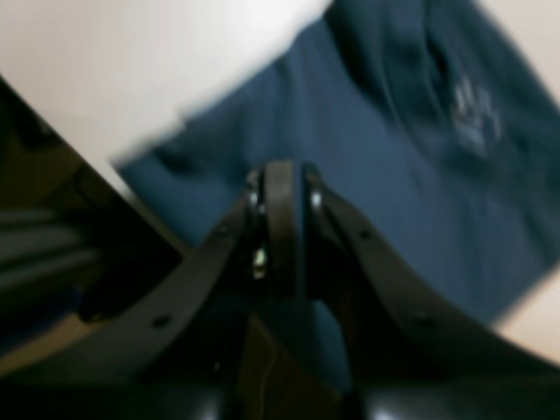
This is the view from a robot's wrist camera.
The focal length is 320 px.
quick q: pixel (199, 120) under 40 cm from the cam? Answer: Yes.
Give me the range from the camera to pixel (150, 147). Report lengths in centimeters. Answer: 18.1 cm.
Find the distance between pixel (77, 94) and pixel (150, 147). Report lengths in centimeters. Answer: 4.9 cm.
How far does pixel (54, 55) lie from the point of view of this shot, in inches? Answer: 7.0 in.
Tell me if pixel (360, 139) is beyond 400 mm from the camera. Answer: No.
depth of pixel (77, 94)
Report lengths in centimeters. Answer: 18.1 cm.
